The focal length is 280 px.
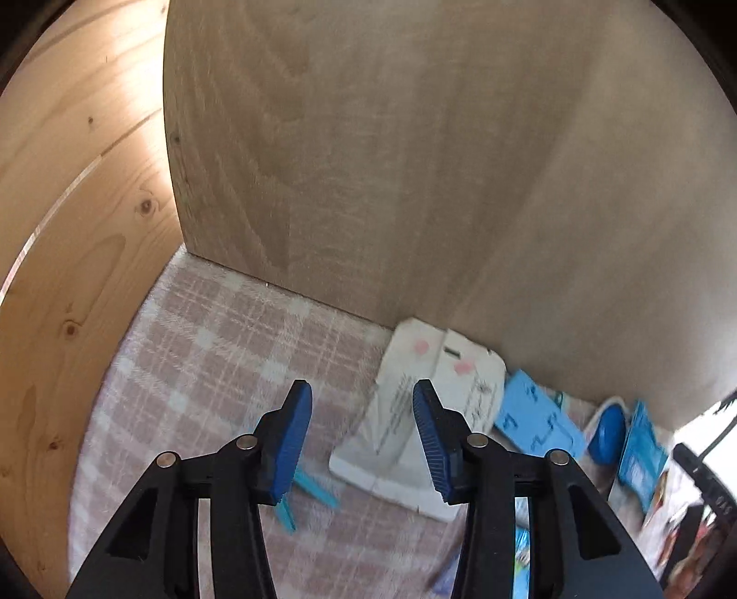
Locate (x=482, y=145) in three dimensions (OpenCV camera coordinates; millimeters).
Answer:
(43, -61, 83)

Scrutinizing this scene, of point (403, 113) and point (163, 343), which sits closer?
point (403, 113)

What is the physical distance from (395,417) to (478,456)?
0.08 m

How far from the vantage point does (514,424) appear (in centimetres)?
14.0

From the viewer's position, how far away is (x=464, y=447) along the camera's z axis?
7.5 cm

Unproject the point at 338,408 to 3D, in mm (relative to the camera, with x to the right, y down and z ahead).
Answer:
(-14, 50, 144)

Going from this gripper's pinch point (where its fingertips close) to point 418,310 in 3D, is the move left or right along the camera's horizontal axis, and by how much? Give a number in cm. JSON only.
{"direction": "right", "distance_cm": 2.9}

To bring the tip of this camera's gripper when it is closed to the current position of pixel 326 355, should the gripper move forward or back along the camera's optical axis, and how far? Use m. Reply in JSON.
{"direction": "forward", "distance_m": 0.025}

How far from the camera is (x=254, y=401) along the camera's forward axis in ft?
0.45

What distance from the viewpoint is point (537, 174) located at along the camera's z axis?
0.271 ft

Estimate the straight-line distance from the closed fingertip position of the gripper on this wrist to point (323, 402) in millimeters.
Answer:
28

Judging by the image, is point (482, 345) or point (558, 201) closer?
point (558, 201)

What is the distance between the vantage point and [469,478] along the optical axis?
6.6 cm

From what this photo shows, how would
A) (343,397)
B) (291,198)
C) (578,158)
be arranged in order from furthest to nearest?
1. (343,397)
2. (291,198)
3. (578,158)

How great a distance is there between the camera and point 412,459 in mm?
136

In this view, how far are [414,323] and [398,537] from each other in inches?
4.79

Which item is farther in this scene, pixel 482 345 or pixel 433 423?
pixel 482 345

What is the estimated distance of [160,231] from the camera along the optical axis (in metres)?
0.14

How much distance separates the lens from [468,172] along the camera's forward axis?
93 millimetres

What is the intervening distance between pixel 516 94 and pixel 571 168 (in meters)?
0.04

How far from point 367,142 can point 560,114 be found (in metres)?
0.08

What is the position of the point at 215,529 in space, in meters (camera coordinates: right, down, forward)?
(-0.034, 0.049, 0.043)

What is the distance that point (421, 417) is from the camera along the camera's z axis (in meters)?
0.10

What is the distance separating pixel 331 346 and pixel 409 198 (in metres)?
0.09

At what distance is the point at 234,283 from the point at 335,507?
0.14 meters

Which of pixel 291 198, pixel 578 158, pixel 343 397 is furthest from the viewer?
pixel 343 397

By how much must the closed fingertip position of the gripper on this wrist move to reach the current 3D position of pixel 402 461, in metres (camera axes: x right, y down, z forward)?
(0.020, 0.044, 0.005)
